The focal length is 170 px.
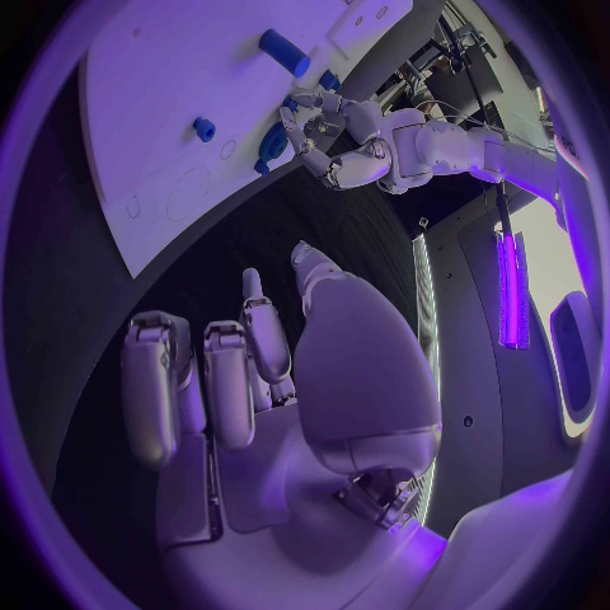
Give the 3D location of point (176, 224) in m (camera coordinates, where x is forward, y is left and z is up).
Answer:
(0.168, 0.152, 0.079)

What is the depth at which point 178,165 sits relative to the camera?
0.112 meters

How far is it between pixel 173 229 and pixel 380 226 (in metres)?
1.889

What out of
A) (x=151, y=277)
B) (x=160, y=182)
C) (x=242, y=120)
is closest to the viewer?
(x=160, y=182)

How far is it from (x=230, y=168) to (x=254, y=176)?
0.298 feet

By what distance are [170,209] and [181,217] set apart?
2.9cm

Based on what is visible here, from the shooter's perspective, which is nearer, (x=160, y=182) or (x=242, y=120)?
(x=160, y=182)

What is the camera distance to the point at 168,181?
0.112 meters

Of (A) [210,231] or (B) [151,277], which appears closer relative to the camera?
(B) [151,277]

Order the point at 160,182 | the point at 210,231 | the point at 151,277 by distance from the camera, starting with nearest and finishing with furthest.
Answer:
the point at 160,182
the point at 151,277
the point at 210,231

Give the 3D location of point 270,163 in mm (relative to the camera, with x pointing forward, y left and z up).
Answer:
(289, 59, 222)

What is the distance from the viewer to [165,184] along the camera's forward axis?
11.2cm

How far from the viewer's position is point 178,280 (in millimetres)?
252

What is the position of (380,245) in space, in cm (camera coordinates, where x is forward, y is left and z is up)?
(150.7, -77.6, 45.4)

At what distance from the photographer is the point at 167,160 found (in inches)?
3.76

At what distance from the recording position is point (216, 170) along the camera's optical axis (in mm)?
170

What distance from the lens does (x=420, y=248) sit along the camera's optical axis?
8.136 ft

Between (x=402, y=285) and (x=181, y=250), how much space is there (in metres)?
2.060

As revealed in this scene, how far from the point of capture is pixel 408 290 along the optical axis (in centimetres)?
192.5

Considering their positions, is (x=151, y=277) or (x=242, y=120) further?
(x=151, y=277)

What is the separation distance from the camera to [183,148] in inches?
4.01

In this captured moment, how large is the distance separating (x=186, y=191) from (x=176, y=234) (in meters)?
0.059

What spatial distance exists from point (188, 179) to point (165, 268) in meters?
0.154
